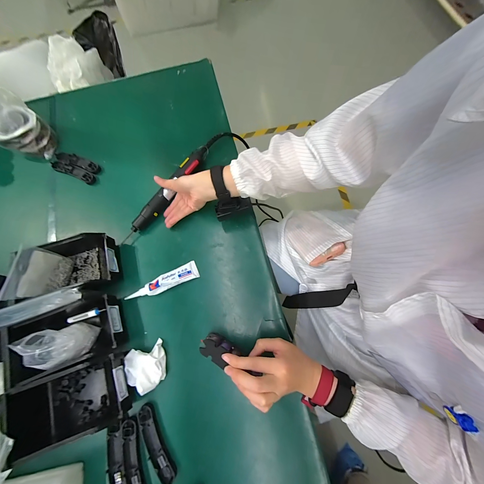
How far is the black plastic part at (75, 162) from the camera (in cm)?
55.5
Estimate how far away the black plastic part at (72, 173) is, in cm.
54.8
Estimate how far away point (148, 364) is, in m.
0.390
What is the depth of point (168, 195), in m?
0.487
